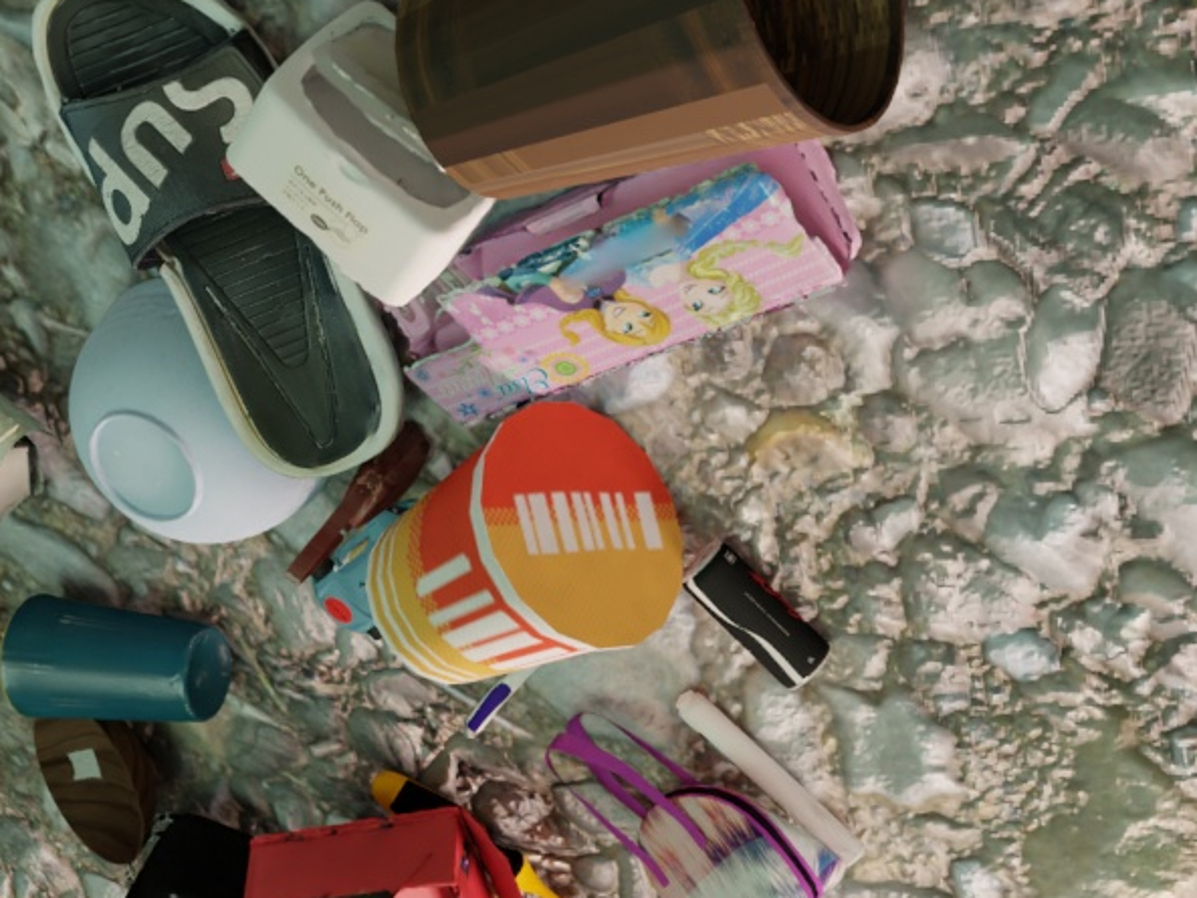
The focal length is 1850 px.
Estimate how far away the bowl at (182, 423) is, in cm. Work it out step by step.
Opposite edges: (108, 307), (277, 527)
True size ≈ 14.8 cm
Size in pixels = √((277 − 108)² + (527 − 307)²) = 277 px
Distance from the camera = focal length × true size ÷ size in pixels = 1850 × 14.8 ÷ 277 = 98.8 cm
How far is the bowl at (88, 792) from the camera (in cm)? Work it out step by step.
Opposite edges: (55, 719), (128, 864)
True size ≈ 10.6 cm
Size in pixels = √((128 − 55)² + (864 − 719)²) = 162 px
Distance from the camera = focal length × true size ÷ size in pixels = 1850 × 10.6 ÷ 162 = 121.0 cm
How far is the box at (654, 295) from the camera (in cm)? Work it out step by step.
Opposite edges: (408, 353), (840, 186)
True size ≈ 21.1 cm
Size in pixels = √((840 − 408)² + (353 − 186)²) = 463 px
Distance from the camera = focal length × true size ÷ size in pixels = 1850 × 21.1 ÷ 463 = 84.3 cm
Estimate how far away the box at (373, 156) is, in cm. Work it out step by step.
Opposite edges: (281, 64), (469, 239)
True size ≈ 11.2 cm
Size in pixels = √((469 − 281)² + (239 − 64)²) = 257 px
Distance from the camera = focal length × true size ÷ size in pixels = 1850 × 11.2 ÷ 257 = 80.6 cm
